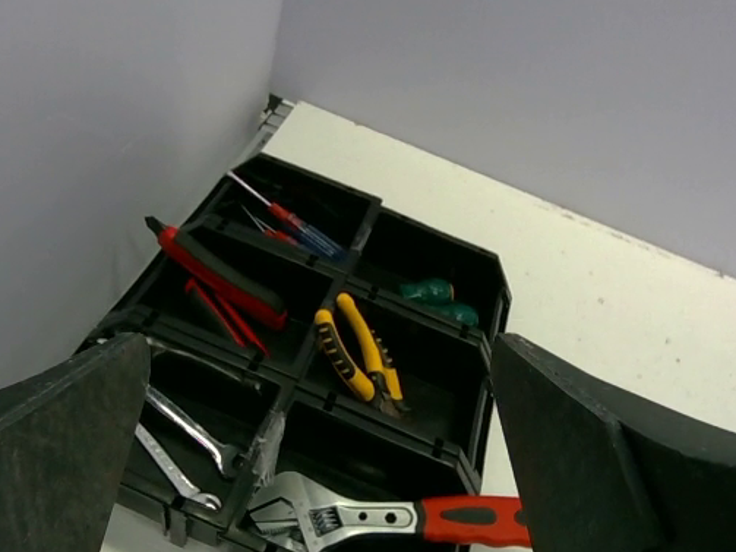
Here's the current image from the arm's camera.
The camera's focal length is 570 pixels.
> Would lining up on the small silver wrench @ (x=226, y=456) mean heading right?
No.
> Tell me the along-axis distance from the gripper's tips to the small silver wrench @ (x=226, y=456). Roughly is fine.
10cm.
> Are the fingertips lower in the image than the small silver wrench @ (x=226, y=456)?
No.
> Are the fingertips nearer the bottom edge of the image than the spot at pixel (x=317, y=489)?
No.
